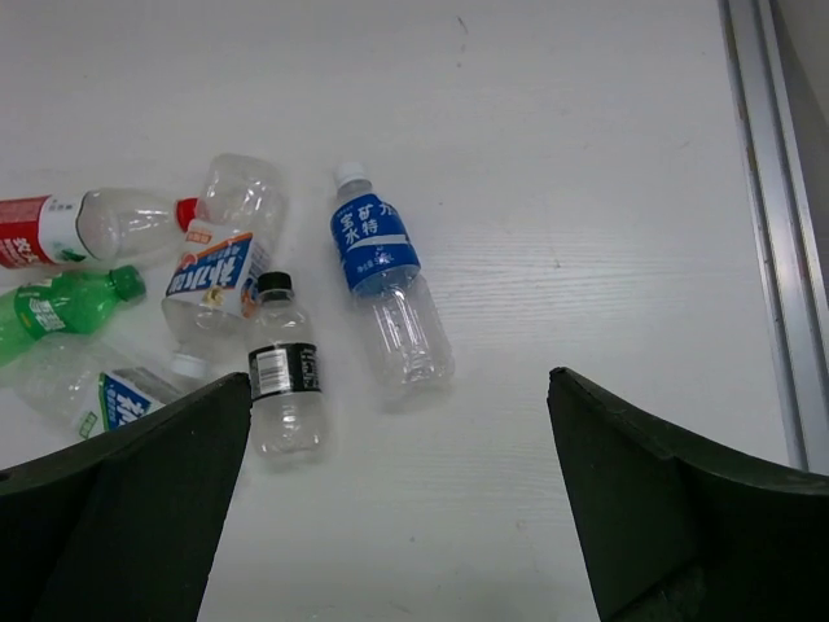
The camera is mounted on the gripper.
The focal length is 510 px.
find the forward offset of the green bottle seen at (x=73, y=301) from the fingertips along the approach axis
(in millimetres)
approximately 215 millimetres
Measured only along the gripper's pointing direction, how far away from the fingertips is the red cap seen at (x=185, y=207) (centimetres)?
approximately 28.7 centimetres
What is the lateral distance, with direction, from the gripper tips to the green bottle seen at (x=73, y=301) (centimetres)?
left 29.5 centimetres
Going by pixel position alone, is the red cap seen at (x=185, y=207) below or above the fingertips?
above
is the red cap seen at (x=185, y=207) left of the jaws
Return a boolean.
true
